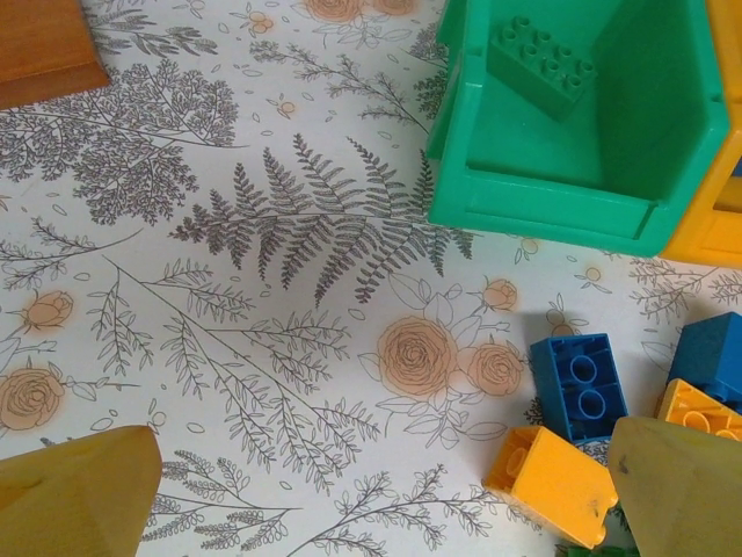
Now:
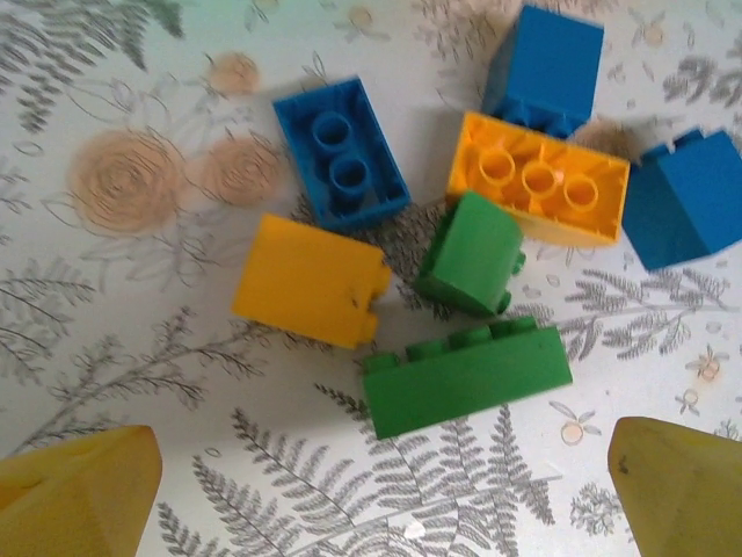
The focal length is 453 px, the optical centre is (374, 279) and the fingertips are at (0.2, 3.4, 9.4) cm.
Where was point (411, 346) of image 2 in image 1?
[607, 547]
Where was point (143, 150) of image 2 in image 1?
[431, 335]
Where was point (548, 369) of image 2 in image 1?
out of view
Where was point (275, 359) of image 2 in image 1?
[498, 525]
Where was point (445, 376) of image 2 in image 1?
out of view
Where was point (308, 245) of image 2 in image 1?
[570, 459]
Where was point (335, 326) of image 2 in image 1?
[580, 527]
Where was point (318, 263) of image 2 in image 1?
[574, 475]
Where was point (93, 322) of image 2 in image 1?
[374, 457]
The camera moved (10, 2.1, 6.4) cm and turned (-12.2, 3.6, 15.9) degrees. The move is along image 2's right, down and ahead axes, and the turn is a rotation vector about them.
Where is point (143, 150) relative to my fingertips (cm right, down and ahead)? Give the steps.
Same point in image 1: (431, 335)
Lens distortion: small
With the camera's turn undone = (431, 335) rotated by (12.2, -3.6, -15.9) degrees = (402, 226)
Disparity in x = 402 - 143 = 259 px
Pixels from centre = 402 - 374 = 28 px
Depth = (focal length · move right - pixels from centre · move ahead) / disparity = (453 · 10 - 28 · 6.4) / 259 = (4530 - 179.2) / 259 = 4350.8 / 259 = 16.8 cm
Right of the camera = (x - centre x) · depth / focal length = (143 - 374) · 16.8 / 453 = -8.6 cm
Down from the camera = (y - centre y) · depth / focal length = (150 - 279) · 16.8 / 453 = -4.8 cm
From the fingertips = (right, down, depth) - fingertips = (-8.6, -4.8, 16.8) - (0.2, 3.4, 9.4) = (-8.8, -8.2, 7.4) cm
Between the fingers? no
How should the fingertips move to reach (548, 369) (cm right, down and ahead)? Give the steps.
Same point in image 1: out of view, so can't triangulate
Depth by eye ≈ 13.9 cm
Right of the camera = (x - centre x) · depth / focal length = (548 - 374) · 13.9 / 453 = 5.3 cm
Down from the camera = (y - centre y) · depth / focal length = (369 - 279) · 13.9 / 453 = 2.8 cm
From the fingertips = (right, down, depth) - fingertips = (5.3, 2.8, 13.9) - (0.2, 3.4, 9.4) = (5.1, -0.6, 4.5) cm
Between the fingers? no
